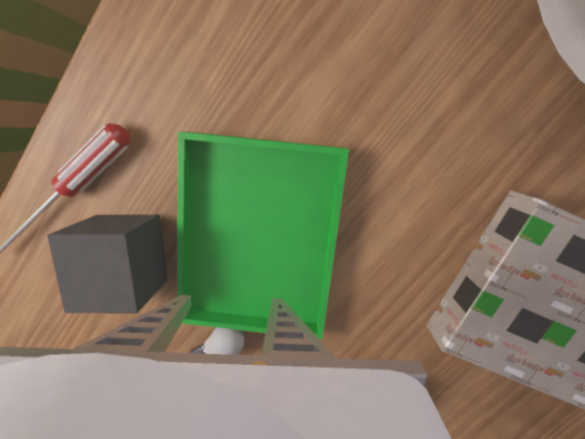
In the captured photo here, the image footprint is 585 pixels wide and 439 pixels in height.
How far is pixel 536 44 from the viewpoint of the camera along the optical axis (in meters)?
0.196

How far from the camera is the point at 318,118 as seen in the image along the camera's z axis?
21.2 cm

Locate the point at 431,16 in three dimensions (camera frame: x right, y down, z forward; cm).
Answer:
(8.1, -11.8, 19.4)

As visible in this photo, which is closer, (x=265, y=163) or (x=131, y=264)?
(x=131, y=264)

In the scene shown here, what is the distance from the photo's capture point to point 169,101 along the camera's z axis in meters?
0.213

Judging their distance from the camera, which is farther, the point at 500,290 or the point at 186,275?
the point at 186,275

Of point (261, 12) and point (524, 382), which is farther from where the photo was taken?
point (524, 382)

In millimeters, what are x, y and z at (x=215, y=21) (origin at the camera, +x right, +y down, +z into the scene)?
(-46, -119, 200)

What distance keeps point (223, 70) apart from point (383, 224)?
14.4cm

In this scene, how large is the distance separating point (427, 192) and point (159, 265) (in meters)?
0.189

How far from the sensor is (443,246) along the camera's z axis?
0.757ft

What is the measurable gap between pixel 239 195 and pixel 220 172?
2.0 centimetres

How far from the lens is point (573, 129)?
0.207 m

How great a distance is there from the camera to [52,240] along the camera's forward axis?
19.2cm

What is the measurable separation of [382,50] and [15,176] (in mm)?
257

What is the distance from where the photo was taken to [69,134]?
0.727 ft

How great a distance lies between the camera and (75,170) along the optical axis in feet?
0.690
